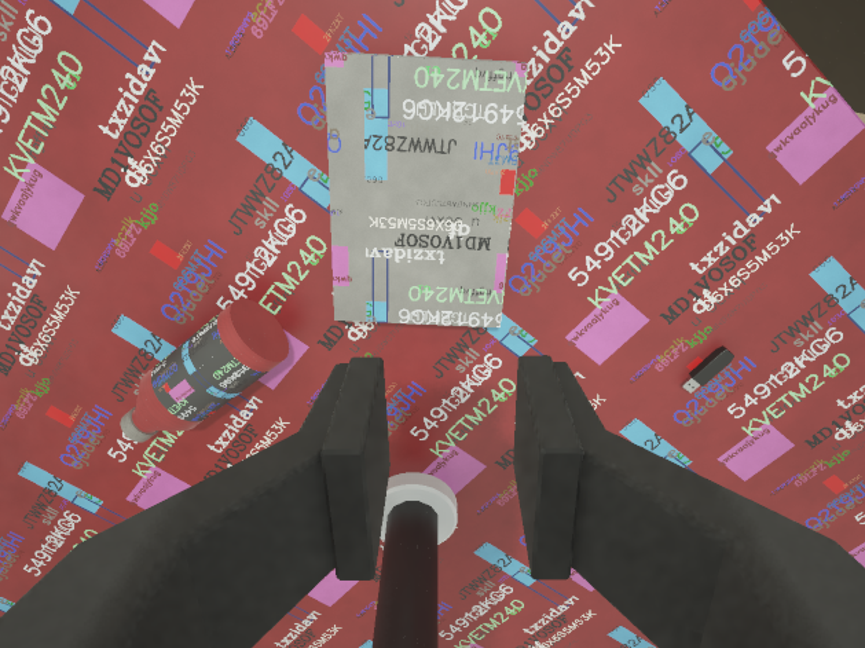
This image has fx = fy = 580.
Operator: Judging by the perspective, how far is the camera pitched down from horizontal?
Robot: 63 deg
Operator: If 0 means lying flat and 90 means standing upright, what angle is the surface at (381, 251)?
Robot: 0 deg
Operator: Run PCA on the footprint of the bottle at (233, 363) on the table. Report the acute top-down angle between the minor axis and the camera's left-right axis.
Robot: 50 deg
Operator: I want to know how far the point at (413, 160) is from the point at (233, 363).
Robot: 21 cm
